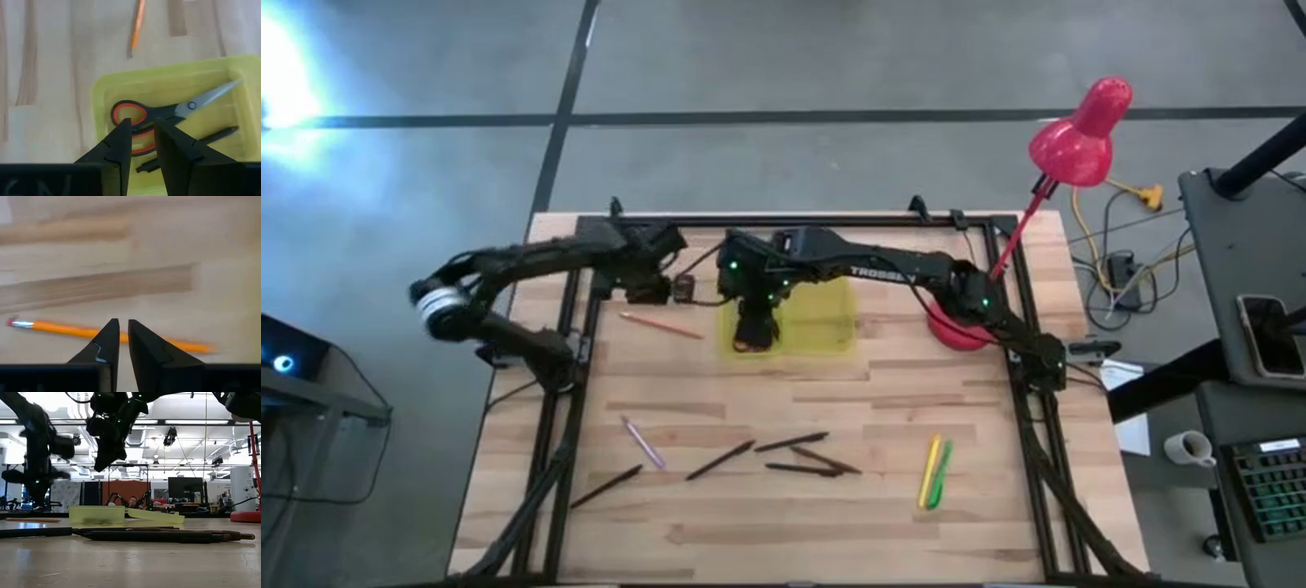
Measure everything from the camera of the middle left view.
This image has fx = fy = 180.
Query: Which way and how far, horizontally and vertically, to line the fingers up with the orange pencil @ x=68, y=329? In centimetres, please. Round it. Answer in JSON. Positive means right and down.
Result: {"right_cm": -4, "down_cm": 2}
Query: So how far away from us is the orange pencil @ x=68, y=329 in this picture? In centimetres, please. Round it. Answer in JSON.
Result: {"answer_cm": 15}
